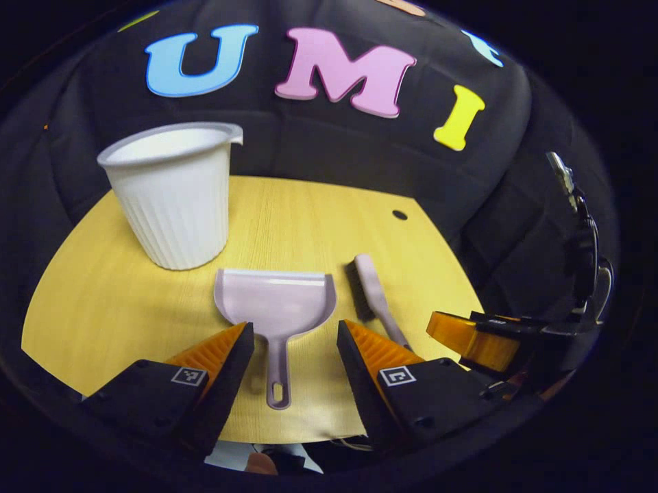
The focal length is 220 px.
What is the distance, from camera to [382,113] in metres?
0.521

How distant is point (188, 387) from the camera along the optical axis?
5.6cm

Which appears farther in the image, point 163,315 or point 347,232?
point 347,232

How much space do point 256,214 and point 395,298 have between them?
403mm

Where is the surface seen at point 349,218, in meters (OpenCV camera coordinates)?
(0.060, -0.088, 0.613)

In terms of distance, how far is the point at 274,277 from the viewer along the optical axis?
0.379 m

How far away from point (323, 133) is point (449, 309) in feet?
2.076

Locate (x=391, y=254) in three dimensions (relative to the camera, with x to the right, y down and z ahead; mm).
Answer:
(163, 22, 549)

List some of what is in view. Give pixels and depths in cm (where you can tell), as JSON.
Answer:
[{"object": "white ribbed plastic garbage bin", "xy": [172, 195], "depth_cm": 23.3}, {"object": "light wooden tabletop", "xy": [114, 308], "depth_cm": 23.9}, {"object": "lilac plastic dustpan", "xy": [276, 305]}]

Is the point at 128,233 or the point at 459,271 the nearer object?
the point at 128,233

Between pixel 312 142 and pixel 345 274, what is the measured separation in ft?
1.450

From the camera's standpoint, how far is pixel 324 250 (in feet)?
1.621

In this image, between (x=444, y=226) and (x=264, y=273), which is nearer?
(x=264, y=273)

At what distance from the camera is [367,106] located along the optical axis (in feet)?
1.634

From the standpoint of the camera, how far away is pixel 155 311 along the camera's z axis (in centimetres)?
27.5

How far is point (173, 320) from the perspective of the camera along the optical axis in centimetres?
27.6

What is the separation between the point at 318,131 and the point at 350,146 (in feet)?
0.368

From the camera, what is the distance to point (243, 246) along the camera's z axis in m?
0.441
